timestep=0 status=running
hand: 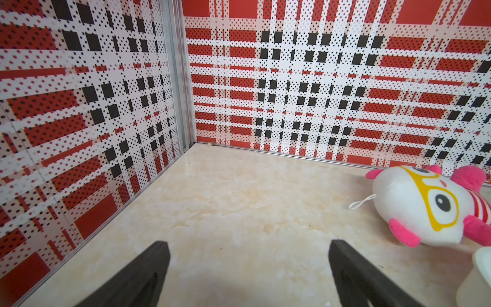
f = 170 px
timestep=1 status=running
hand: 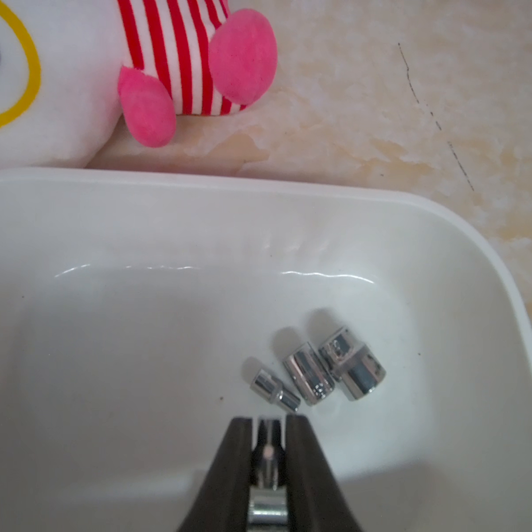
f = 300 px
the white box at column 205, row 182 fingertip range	0.091 metres
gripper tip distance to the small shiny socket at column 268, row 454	0.017 metres
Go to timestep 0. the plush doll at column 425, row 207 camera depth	0.241 metres
